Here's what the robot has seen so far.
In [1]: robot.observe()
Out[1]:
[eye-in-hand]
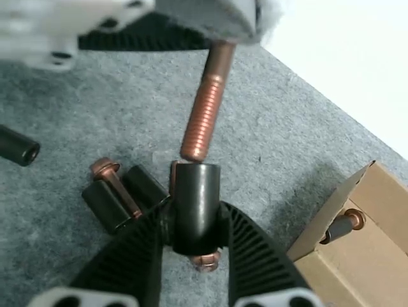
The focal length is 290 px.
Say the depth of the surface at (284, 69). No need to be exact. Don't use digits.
forty-two centimetres

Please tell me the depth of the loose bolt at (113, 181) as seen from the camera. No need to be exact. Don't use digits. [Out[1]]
nineteen centimetres

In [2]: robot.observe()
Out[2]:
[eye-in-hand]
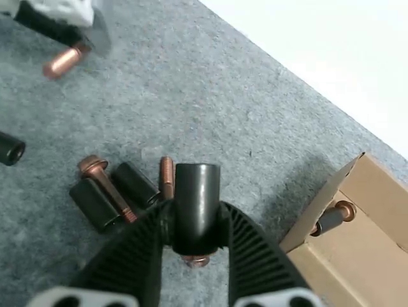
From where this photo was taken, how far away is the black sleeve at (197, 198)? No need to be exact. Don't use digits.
twelve centimetres

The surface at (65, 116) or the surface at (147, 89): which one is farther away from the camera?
the surface at (147, 89)

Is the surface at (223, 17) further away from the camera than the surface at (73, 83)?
yes

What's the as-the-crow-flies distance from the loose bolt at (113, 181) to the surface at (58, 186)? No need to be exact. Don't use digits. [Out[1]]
three centimetres

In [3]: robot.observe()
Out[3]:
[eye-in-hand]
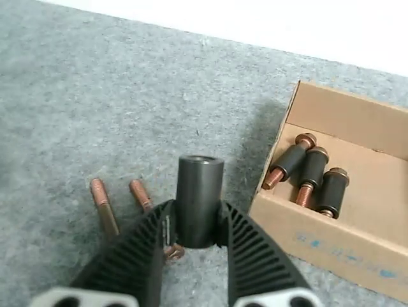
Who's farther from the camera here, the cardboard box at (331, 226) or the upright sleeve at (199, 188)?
the cardboard box

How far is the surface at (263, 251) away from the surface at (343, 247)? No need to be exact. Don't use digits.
eleven centimetres

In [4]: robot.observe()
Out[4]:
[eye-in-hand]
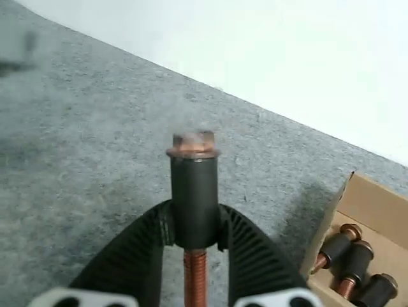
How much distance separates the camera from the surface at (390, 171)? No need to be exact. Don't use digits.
forty centimetres

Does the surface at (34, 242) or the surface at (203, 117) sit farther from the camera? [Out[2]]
the surface at (203, 117)

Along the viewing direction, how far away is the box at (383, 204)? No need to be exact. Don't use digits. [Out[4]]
twenty-eight centimetres

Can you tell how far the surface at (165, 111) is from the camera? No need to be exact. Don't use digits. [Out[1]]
twenty-seven centimetres

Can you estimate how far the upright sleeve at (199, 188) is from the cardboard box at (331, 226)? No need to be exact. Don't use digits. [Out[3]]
nine centimetres

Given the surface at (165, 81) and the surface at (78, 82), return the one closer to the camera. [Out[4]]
the surface at (78, 82)

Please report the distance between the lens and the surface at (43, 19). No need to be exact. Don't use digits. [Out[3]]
forty-two centimetres

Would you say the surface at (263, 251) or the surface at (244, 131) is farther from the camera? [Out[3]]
the surface at (244, 131)

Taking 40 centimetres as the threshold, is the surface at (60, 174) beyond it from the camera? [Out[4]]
no

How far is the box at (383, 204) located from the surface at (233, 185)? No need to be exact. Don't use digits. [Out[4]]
fifteen centimetres

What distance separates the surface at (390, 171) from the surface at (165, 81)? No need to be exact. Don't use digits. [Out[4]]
thirty-six centimetres

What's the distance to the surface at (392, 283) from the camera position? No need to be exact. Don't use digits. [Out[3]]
eighteen centimetres

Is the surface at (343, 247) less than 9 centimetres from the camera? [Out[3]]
no

